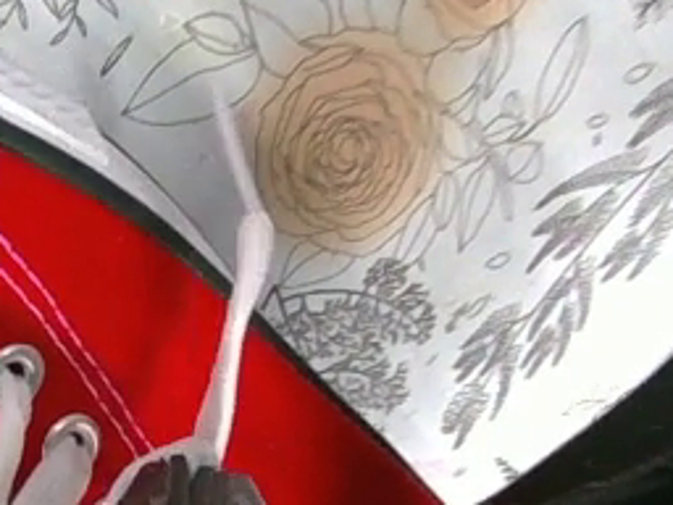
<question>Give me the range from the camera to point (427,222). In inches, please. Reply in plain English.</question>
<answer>8.9 inches from the camera.</answer>
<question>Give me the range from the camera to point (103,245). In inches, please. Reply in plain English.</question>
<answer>6.1 inches from the camera.</answer>
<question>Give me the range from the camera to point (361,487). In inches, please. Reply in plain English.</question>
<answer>7.7 inches from the camera.</answer>
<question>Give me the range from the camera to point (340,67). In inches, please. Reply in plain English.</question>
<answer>8.1 inches from the camera.</answer>
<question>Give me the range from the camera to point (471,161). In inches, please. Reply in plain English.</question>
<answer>9.0 inches from the camera.</answer>
